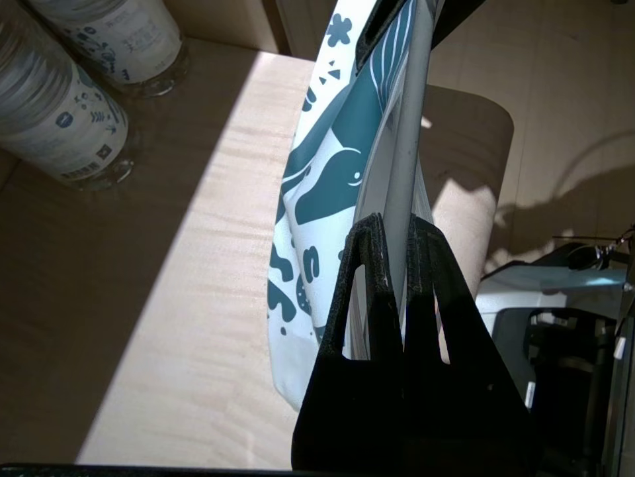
I want to know how far the spot at x=30, y=302 is from the spot at x=610, y=131. (Unit: inches) Roughly is fine. Just the number. 51
Tell me the distance from the viewpoint to the spot at x=534, y=368. (Unit: inches) Roughly is fine. Just the number. 28
What distance separates the spot at x=254, y=326 from the camera, in inches? Roughly is fine. Just the number. 11
What's the camera's distance to the spot at x=325, y=181, in inches? Roughly is fine. Just the number. 7
please estimate depth for the spot at x=195, y=154
(Unit: inches) Roughly is fine. Just the number. 13
Determine whether the spot at x=30, y=302 or the spot at x=610, y=131 is closer to the camera. spot at x=30, y=302
Distance from the spot at x=195, y=154 to the spot at x=325, y=181, in inches? Roughly is fine. Just the number. 7
Estimate the distance from the camera to the spot at x=619, y=35. (Unit: inches) Roughly is fine. Just the number. 46
